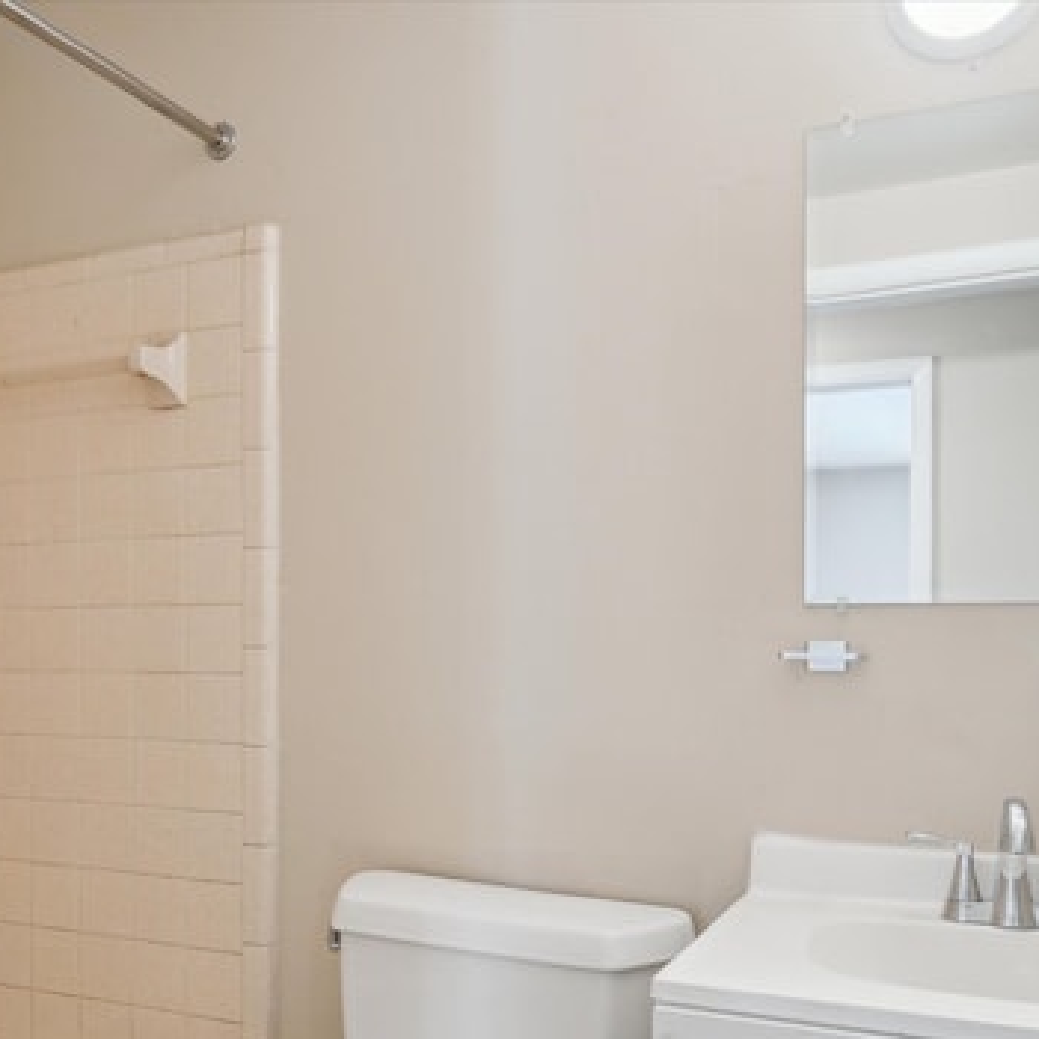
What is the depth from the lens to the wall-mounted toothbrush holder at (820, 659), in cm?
156.7
